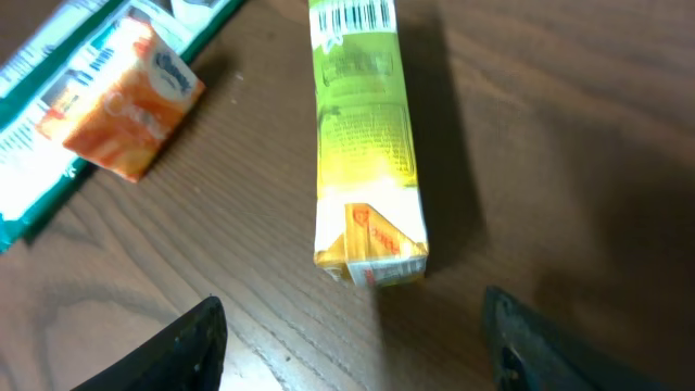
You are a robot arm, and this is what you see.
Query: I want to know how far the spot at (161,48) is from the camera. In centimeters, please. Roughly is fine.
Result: 18 centimeters
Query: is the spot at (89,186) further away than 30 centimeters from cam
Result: nope
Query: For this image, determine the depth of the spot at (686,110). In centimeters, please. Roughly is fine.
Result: 16 centimeters
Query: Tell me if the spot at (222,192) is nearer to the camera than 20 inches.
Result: yep
